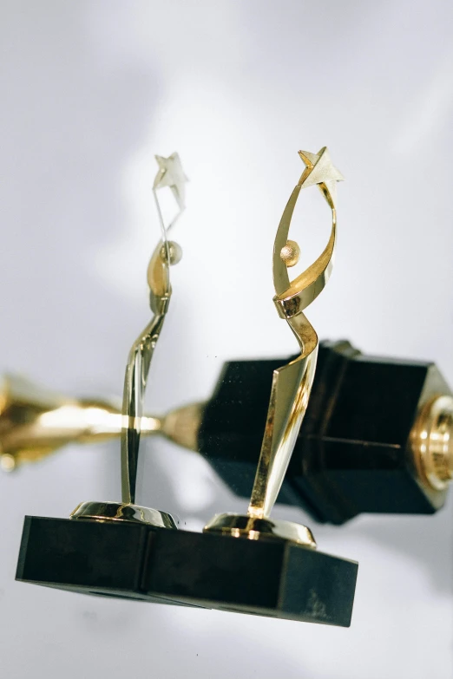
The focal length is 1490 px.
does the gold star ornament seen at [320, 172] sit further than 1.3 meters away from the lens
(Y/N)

N

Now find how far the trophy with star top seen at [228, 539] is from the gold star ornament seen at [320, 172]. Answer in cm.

Roughly 20.8 centimeters.

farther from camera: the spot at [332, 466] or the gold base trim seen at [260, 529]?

The farther one is the spot at [332, 466].

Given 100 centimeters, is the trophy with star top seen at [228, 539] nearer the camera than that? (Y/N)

Y

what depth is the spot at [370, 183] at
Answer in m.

Approximately 0.996 meters.

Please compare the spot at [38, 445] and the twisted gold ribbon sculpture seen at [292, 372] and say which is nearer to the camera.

The twisted gold ribbon sculpture seen at [292, 372] is closer.

